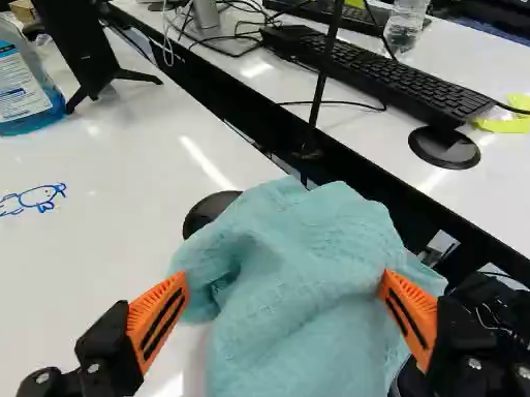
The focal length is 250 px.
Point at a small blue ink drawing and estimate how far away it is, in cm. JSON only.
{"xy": [40, 196], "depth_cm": 27.8}
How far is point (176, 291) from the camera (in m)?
0.163
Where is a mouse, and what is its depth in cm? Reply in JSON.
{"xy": [210, 207], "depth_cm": 26.7}
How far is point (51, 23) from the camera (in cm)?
25.6
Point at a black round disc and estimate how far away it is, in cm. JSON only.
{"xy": [444, 148], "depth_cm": 31.9}
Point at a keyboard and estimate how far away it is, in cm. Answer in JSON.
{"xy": [444, 104], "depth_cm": 32.7}
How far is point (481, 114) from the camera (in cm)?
36.1
